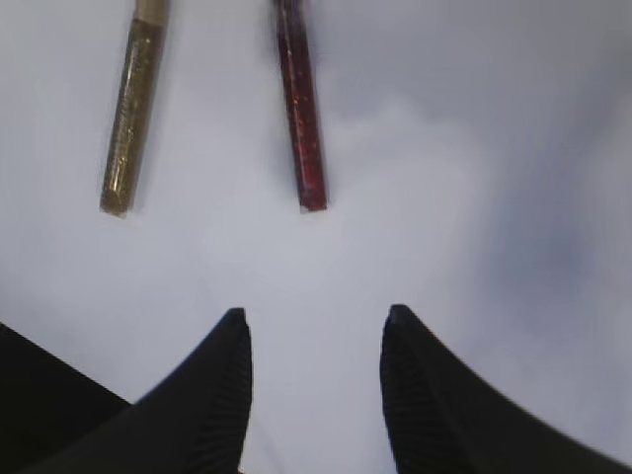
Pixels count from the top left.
Scanning this image left to right, as in English, would you reach the gold pen at (134, 110) after or before the centre?
a) before b) after
Answer: a) before
If I tell a helper to swap the red pen at (299, 110) with the gold pen at (134, 110), in which direction would they carry the gold pen at (134, 110) across the image, right or left?
a) left b) right
Answer: b) right
